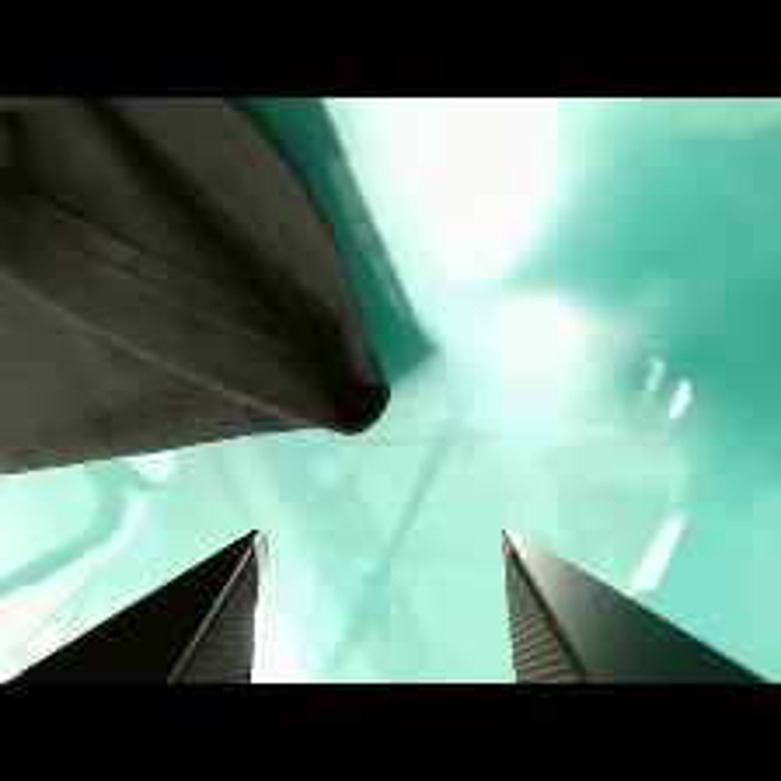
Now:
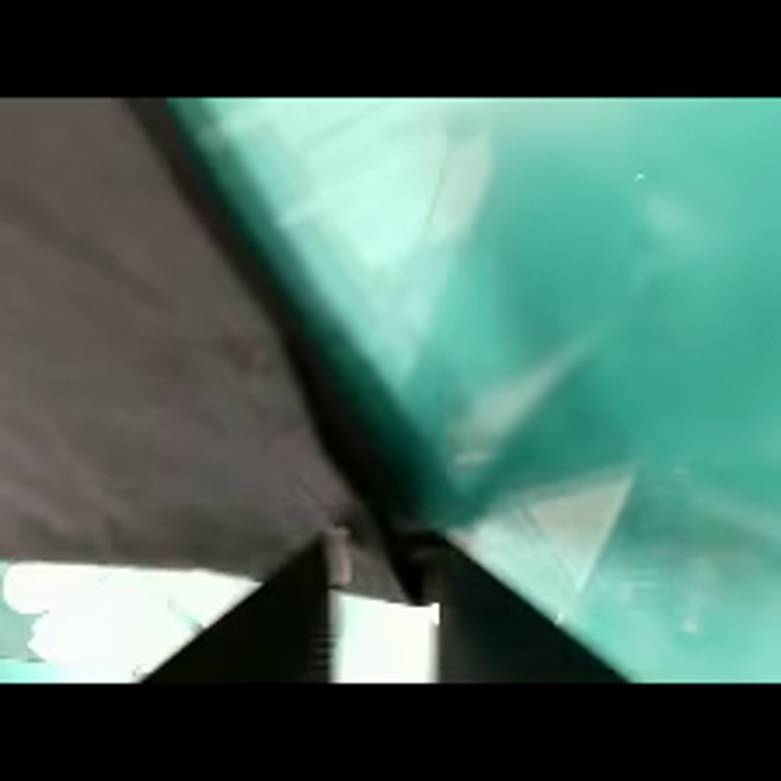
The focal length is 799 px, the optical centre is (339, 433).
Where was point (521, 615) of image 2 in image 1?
on the gripper
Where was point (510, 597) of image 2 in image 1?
on the gripper
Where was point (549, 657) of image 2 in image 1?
on the gripper
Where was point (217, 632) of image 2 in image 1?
on the gripper
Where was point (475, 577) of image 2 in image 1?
on the gripper
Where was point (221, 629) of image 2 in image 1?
on the gripper
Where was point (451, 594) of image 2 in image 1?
on the gripper
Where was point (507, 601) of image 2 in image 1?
on the gripper
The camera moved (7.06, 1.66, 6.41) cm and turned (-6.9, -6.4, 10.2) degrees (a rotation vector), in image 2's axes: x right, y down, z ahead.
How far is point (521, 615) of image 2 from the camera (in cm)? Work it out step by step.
In image 1: it moves with the camera, so can't triangulate
Depth: about 12.6 cm
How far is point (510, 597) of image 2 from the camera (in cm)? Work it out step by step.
In image 1: it moves with the camera, so can't triangulate
Depth: about 13.3 cm
